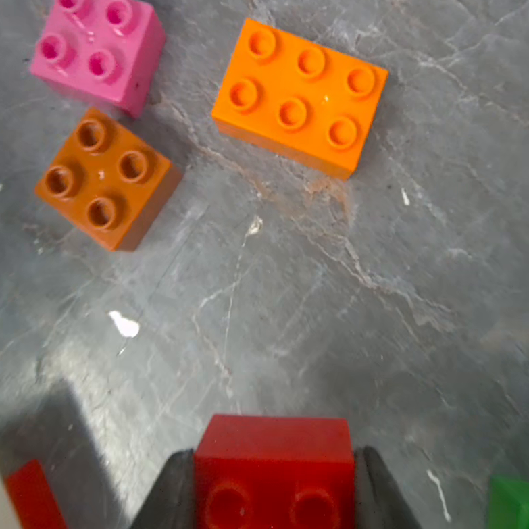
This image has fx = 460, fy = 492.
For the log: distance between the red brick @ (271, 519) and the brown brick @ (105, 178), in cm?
approximately 9.9 cm
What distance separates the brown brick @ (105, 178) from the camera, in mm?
approximately 141 mm
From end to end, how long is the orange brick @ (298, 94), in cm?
approximately 4.8 cm
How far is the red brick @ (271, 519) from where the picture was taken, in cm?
approximately 8.6 cm
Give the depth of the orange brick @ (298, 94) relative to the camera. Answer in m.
approximately 0.142 m
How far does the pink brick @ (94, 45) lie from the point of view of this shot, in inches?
approximately 5.7 in
